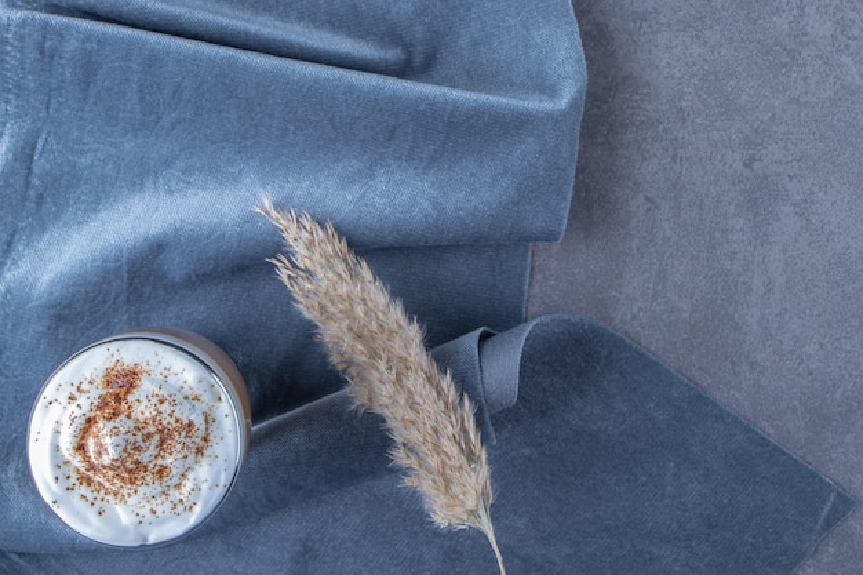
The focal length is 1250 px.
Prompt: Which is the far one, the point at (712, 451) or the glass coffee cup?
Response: point at (712, 451)

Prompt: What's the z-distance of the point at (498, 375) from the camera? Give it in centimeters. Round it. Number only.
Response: 50

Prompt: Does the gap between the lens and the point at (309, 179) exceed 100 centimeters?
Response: No.

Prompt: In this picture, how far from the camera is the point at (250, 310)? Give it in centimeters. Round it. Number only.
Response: 52

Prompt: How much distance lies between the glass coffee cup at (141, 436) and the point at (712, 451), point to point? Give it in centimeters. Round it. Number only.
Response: 25

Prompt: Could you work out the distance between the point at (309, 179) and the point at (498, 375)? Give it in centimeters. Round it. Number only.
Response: 11

